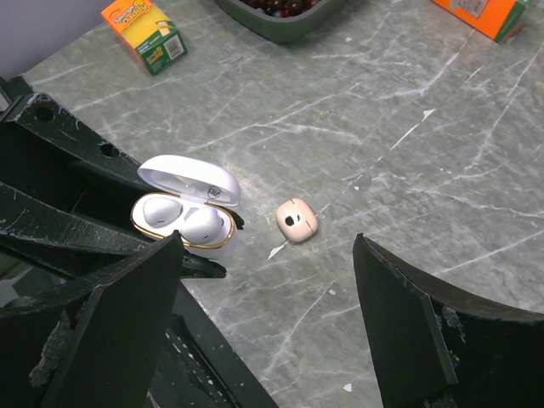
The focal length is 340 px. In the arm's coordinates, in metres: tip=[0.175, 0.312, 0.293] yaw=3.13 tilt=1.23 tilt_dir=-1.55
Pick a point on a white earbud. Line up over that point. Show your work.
White earbud: at (161, 212)
Where the gripper would land: (292, 295)
Error right in the image ~ -0.053 m
Error up in the image ~ 0.018 m
Image right, in the arm's axes = (cos(yaw), sin(yaw)) = (cos(3.13), sin(3.13)) = (-1.000, 0.012)
Image up, in the arm's axes = (-sin(yaw), cos(yaw)) = (-0.012, -1.000)
Move = error right * image right + error up * image up = -0.053 * (-1.000, 0.012) + 0.018 * (-0.012, -1.000) = (0.053, -0.019) m
New position = tip + move = (0.175, 0.312) + (0.053, -0.019) = (0.228, 0.293) m
Length of the move = sqrt(0.053**2 + (-0.019)**2) = 0.056 m
Already lined up (within 0.02 m)? 0.056 >= 0.02, so no
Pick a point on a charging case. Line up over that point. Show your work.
Charging case: at (197, 183)
Where the gripper would land: (292, 295)
Error right in the image ~ -0.033 m
Error up in the image ~ 0.030 m
Image right, in the arm's axes = (cos(yaw), sin(yaw)) = (cos(3.13), sin(3.13)) = (-1.000, 0.012)
Image up, in the arm's axes = (-sin(yaw), cos(yaw)) = (-0.012, -1.000)
Move = error right * image right + error up * image up = -0.033 * (-1.000, 0.012) + 0.030 * (-0.012, -1.000) = (0.033, -0.030) m
New position = tip + move = (0.175, 0.312) + (0.033, -0.030) = (0.208, 0.282) m
Length of the move = sqrt(0.033**2 + (-0.030)**2) = 0.045 m
Already lined up (within 0.02 m)? 0.045 >= 0.02, so no
